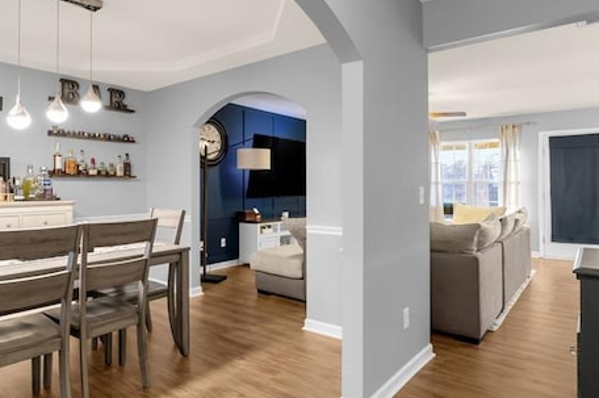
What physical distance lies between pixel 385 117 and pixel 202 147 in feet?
12.4

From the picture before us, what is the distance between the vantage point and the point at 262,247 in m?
6.43

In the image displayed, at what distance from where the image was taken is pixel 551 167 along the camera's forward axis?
24.1 feet

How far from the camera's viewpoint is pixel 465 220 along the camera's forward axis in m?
6.43

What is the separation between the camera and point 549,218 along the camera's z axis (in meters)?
7.40

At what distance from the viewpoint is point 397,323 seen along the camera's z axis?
273cm

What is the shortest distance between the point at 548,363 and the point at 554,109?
17.5 ft

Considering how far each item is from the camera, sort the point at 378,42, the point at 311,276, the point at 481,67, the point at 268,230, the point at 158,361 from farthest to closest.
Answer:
the point at 268,230 → the point at 481,67 → the point at 311,276 → the point at 158,361 → the point at 378,42

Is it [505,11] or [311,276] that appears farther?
[311,276]

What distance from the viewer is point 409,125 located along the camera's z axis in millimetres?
2930

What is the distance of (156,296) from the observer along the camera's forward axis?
10.2 feet

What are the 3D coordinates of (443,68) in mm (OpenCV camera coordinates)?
(1565, -1431, 4762)

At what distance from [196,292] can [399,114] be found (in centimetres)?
311

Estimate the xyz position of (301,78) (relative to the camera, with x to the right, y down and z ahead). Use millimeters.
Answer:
(10, -1097, 3835)

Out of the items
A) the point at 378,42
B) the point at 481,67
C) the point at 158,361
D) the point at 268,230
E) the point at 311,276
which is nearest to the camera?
the point at 378,42

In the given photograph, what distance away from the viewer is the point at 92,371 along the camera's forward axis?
2825 millimetres

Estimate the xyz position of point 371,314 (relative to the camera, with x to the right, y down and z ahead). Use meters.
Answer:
(0.39, 0.65, 2.42)

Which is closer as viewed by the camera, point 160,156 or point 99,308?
point 99,308

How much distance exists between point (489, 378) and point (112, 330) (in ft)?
7.93

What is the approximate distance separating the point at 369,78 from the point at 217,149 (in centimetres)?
416

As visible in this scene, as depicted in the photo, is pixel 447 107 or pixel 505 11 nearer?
pixel 505 11

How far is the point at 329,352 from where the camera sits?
10.7 feet

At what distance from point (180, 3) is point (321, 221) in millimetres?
2086
